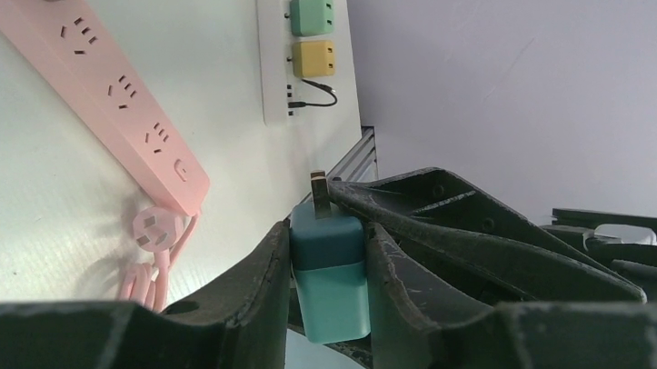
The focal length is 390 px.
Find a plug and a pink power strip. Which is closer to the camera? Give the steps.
Plug: at (311, 9), depth ≈ 45.0 cm
Pink power strip: at (57, 34), depth ≈ 22.7 cm
Compare the depths: 22.7 < 45.0
Closer to the camera: pink power strip
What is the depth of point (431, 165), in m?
0.837
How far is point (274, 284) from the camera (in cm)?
8.6
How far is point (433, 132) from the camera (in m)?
0.802
